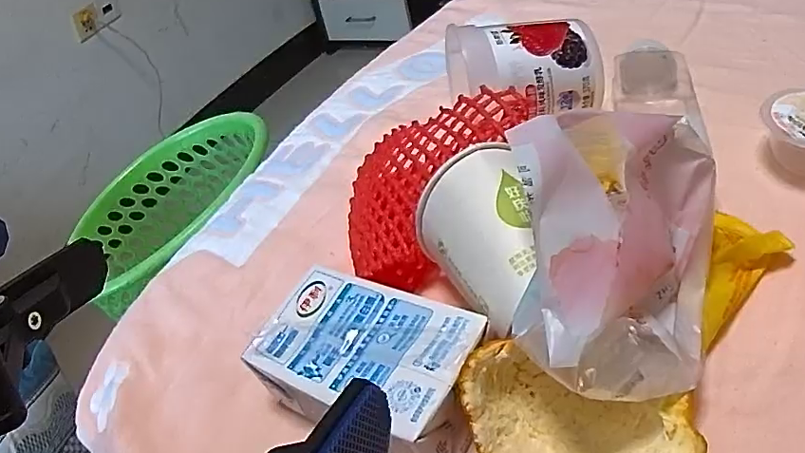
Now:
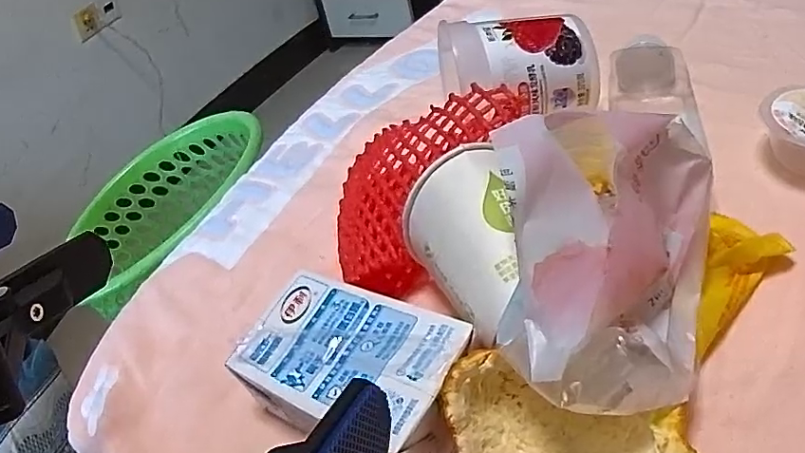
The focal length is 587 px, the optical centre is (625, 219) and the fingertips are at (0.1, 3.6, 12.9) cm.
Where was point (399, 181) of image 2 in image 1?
[409, 180]
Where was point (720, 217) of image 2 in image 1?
[723, 216]
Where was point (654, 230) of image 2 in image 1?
[661, 227]
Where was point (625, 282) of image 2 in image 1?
[633, 276]
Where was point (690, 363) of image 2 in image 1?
[696, 353]
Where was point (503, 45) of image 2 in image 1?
[510, 48]
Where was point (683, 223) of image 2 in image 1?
[688, 220]
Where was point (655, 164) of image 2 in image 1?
[662, 163]
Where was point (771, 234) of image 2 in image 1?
[772, 231]
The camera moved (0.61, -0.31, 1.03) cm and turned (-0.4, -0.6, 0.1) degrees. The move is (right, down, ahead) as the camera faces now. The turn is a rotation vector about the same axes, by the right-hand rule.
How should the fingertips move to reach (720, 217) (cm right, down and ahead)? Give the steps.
Match in image 1: (723, 216)
Lens distortion: small
Without the rotation = (723, 216) rotated by (0.4, 0.6, -0.1) degrees = (729, 212)
Shift in x = 729 - 720 = 9 px, too small to triangulate
Depth by eye ≈ 31.4 cm
Right of the camera = (x - centre x) × depth / focal length = (720 - 625) × 31.4 / 587 = 5.1 cm
Down from the camera = (y - centre y) × depth / focal length = (217 - 219) × 31.4 / 587 = -0.1 cm
From the fingertips = (right, down, depth) - fingertips = (5.1, -0.1, 31.4) - (0.1, 3.6, 12.9) = (5.0, -3.7, 18.5) cm
Between the fingers? no
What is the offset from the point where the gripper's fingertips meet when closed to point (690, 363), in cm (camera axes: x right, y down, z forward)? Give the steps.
Match in image 1: (696, 353)
Lens distortion: small
Without the rotation = (696, 353) rotated by (0.4, 0.6, -0.1) degrees = (702, 349)
Shift in y = 349 - 363 = -14 px
Pixels from centre = 349 - 219 = 130 px
Depth = (focal length × move down - pixels from centre × move ahead) / shift = (587 × (-0.31) - 130 × 1.03) / (-14) = (-181.97 - 133.9) / (-14) = -315.87 / (-14) = 22.6 cm
Right of the camera ≈ 2.6 cm
Down from the camera ≈ 5.7 cm
From the fingertips = (right, down, depth) - fingertips = (2.6, 5.7, 22.6) - (0.1, 3.6, 12.9) = (2.5, 2.1, 9.7) cm
Between the fingers? no
